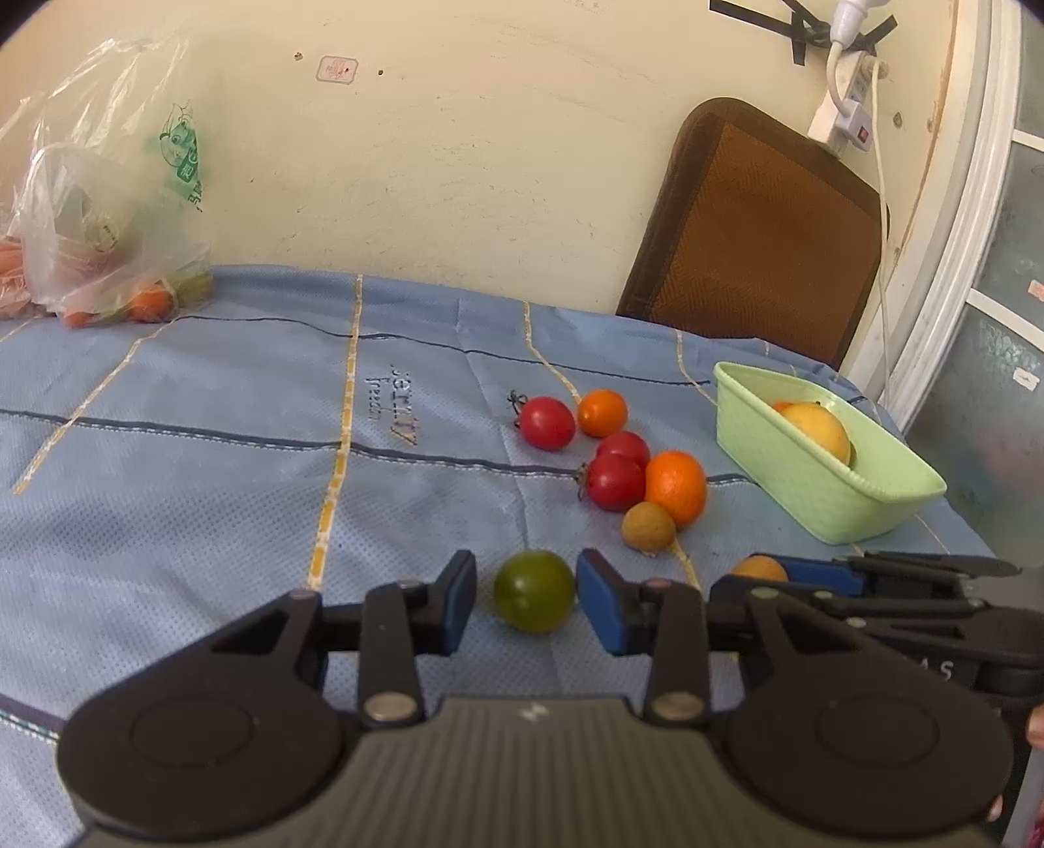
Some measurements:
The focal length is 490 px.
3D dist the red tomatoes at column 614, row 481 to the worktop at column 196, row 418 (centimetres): 21.2
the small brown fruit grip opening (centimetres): 2.6
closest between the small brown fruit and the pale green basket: small brown fruit
